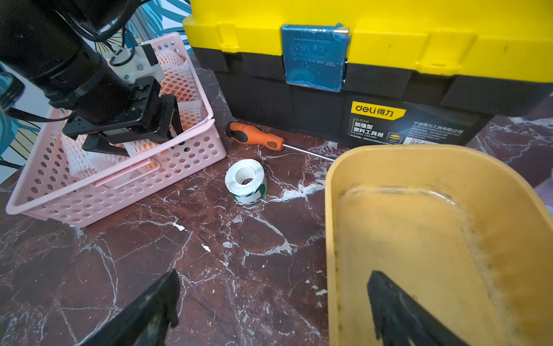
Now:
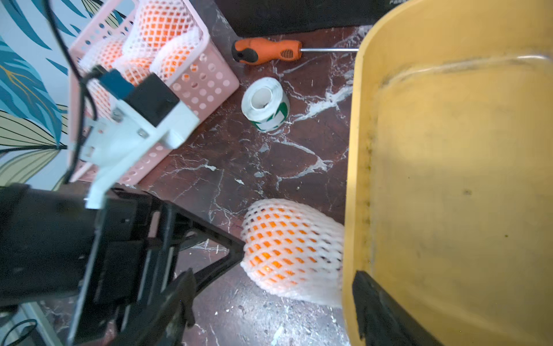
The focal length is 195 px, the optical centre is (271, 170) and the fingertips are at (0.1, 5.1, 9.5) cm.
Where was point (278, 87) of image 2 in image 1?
[260, 170]
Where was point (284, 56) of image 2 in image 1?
[269, 145]
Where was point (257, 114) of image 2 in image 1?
[238, 188]
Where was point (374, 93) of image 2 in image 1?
[335, 201]
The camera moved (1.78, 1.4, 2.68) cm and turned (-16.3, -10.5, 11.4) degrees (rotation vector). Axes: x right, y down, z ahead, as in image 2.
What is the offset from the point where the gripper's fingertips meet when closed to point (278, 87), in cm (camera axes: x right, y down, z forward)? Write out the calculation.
In image 1: (260, 170)
Lens distortion: small, but non-square pixels can throw off triangulation
Depth by eye ≈ 22.3 cm
Right of the camera ≈ 0.7 cm
Down from the camera ≈ -8.9 cm
Offset = (right, down, depth) − fingertips = (0.7, -8.9, 22.3) − (0.1, 5.1, 9.5) = (0.6, -14.0, 12.8) cm
Between the fingers? no
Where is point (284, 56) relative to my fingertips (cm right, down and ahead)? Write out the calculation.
In image 1: (269, 145)
Lens distortion: small, but non-square pixels can throw off triangulation
Depth by eye ≈ 24.9 cm
Right of the camera ≈ 1.6 cm
Down from the camera ≈ -13.6 cm
Offset = (right, down, depth) − fingertips = (1.6, -13.6, 24.9) − (0.1, 5.1, 9.5) = (1.5, -18.7, 15.4) cm
Between the fingers? no
